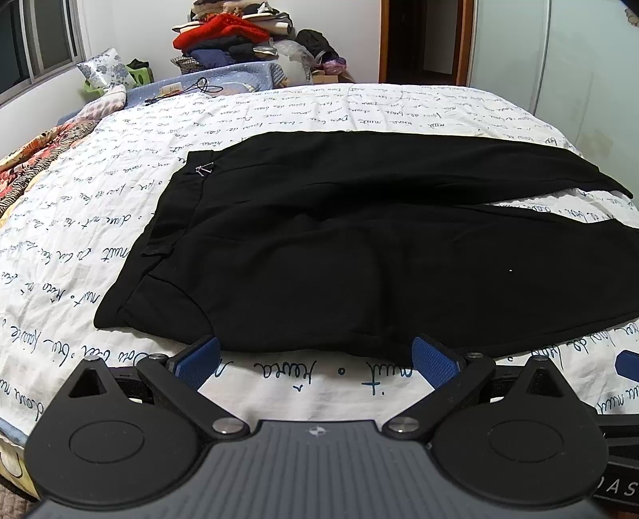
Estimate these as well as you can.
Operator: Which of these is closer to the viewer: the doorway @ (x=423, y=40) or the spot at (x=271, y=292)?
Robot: spot at (x=271, y=292)
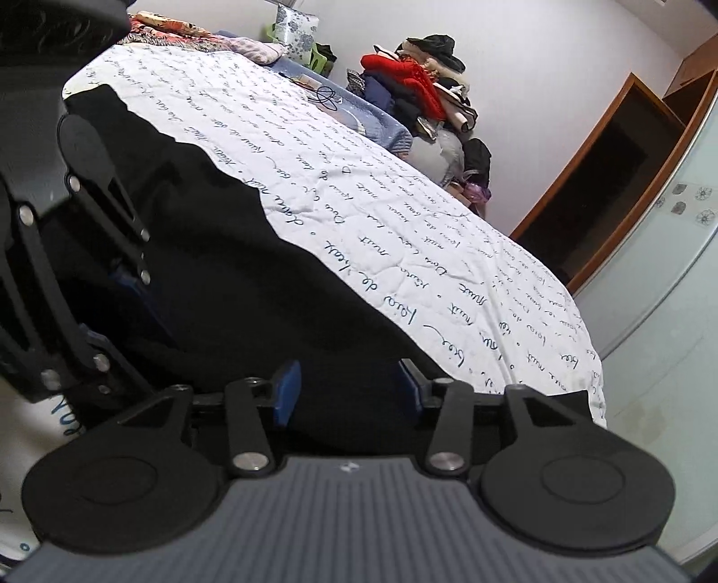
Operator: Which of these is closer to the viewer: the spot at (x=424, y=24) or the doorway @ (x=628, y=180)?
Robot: spot at (x=424, y=24)
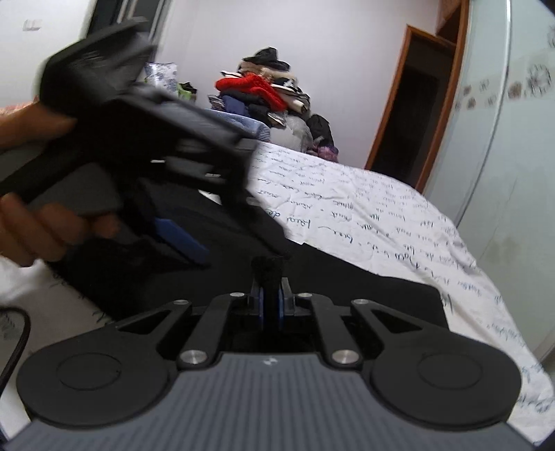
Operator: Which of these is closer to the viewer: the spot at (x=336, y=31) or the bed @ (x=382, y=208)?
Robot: bed @ (x=382, y=208)
